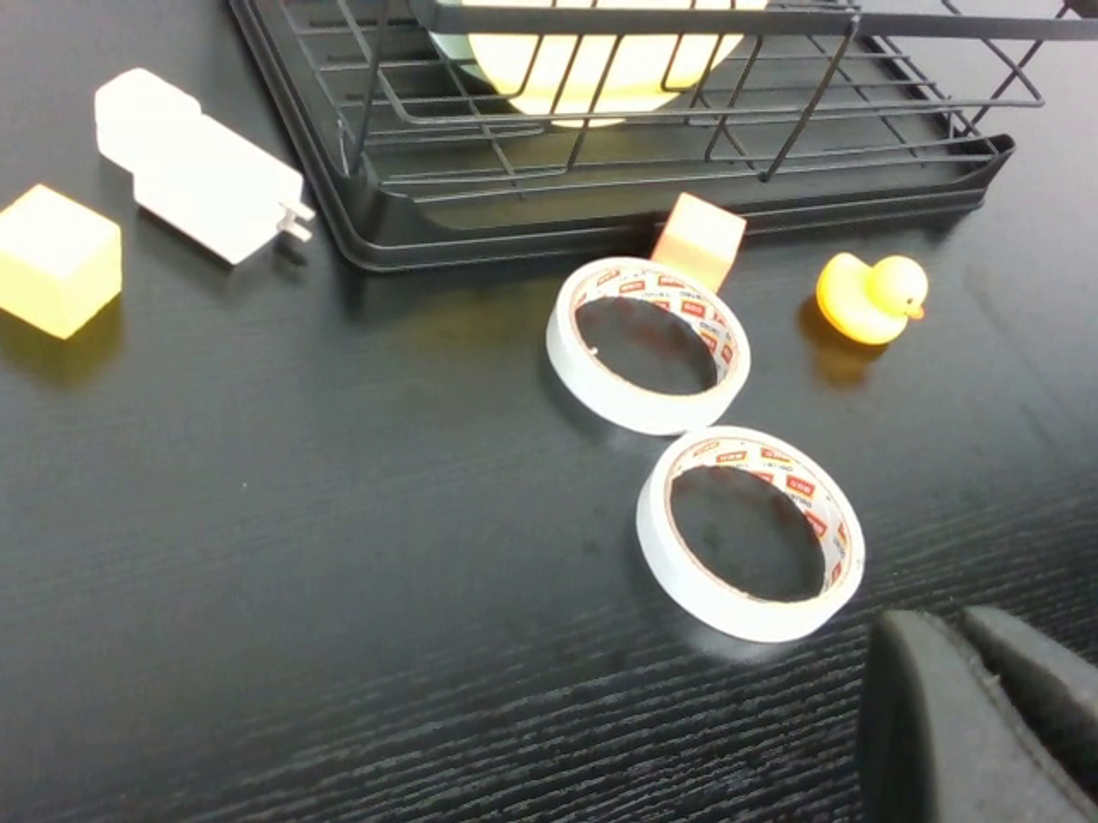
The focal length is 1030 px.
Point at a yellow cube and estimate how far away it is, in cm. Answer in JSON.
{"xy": [59, 247], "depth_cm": 39.5}
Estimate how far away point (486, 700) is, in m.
0.360
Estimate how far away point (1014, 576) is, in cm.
46.9
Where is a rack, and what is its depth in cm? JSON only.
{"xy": [405, 155], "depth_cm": 52.5}
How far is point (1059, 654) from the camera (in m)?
0.099
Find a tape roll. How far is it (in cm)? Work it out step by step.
Location: (729, 609)
Edge pixels: (653, 471), (847, 601)
Size in pixels = √((847 − 653)² + (601 − 471)²) = 234 px
Physical size ≈ 9.2 cm
Distance from the camera = focal length × physical size ÷ size in pixels = 1030 × 9.2 ÷ 234 = 40.5 cm
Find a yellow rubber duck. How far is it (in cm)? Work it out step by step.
Location: (870, 300)
Edge pixels: (816, 295), (922, 302)
Size in pixels = √((922 − 816)² + (302 − 295)²) = 106 px
Physical size ≈ 5.3 cm
Distance from the camera = focal length × physical size ÷ size in pixels = 1030 × 5.3 ÷ 106 = 51.5 cm
